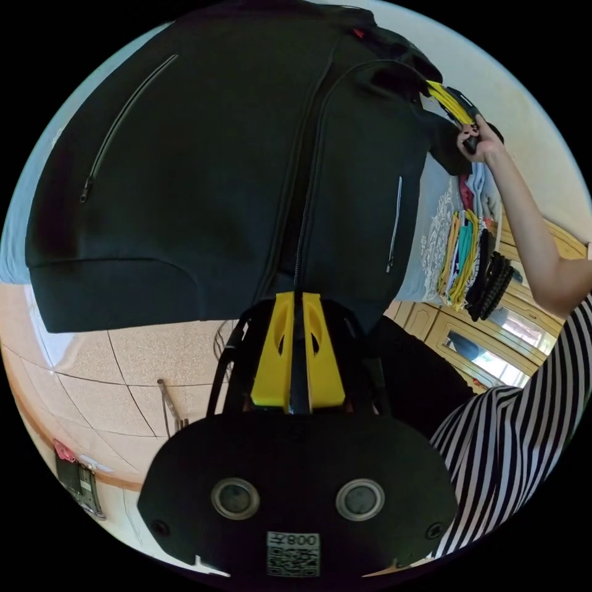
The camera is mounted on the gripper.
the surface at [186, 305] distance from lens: 0.171 meters.
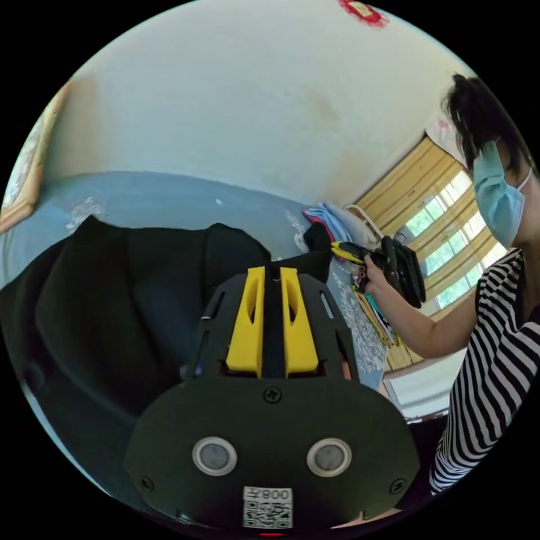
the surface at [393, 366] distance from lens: 1.406 meters.
